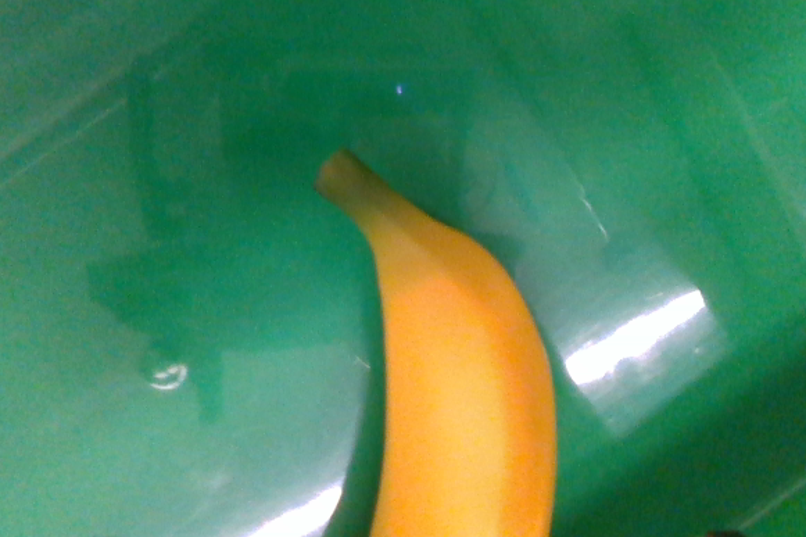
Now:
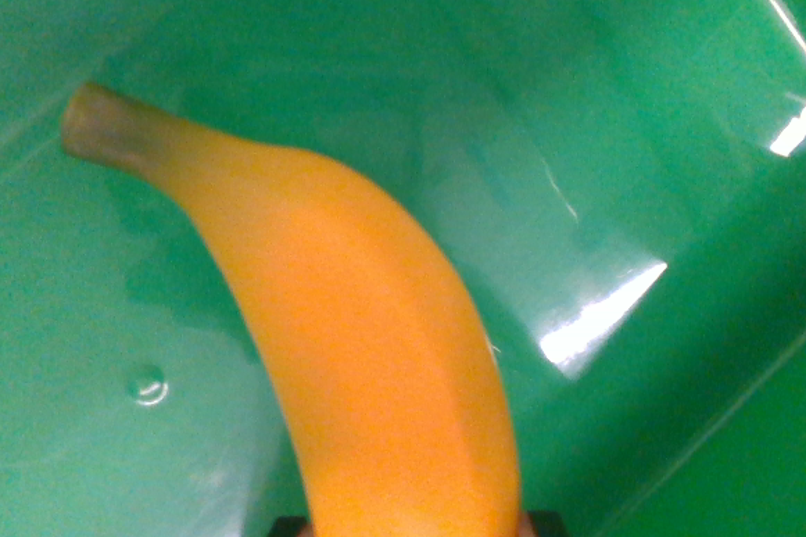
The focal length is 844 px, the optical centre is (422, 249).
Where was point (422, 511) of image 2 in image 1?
out of view
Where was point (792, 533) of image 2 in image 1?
out of view
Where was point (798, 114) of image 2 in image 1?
out of view
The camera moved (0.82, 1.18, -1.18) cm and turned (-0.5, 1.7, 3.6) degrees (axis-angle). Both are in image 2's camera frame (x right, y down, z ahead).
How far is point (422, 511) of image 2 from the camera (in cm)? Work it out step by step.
Match in image 1: out of view, so can't triangulate
Depth ≈ 11.8 cm
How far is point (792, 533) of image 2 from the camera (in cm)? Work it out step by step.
Match in image 1: out of view, so can't triangulate
Depth ≈ 19.7 cm
